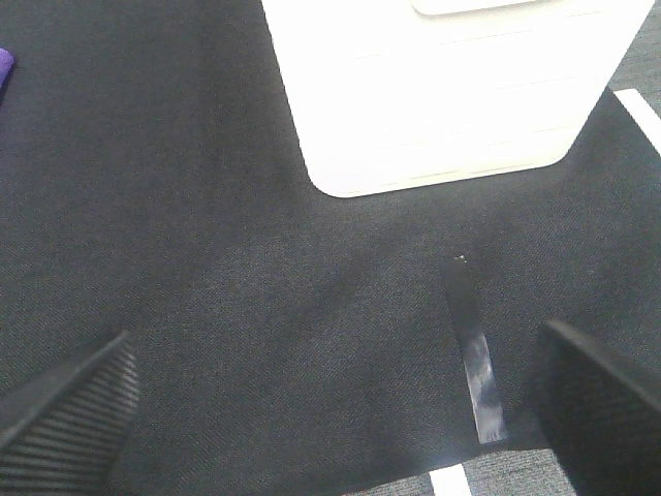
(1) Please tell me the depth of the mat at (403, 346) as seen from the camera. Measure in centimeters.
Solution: Approximately 33.1 centimeters
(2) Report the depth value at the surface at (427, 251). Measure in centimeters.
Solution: Approximately 36.6 centimeters
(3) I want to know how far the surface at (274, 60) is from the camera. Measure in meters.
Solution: Approximately 0.479 meters
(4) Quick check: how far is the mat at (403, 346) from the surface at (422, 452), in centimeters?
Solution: Approximately 6.2 centimeters
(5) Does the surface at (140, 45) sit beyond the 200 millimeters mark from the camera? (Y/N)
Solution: Y
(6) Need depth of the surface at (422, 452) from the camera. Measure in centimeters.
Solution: Approximately 29.8 centimeters
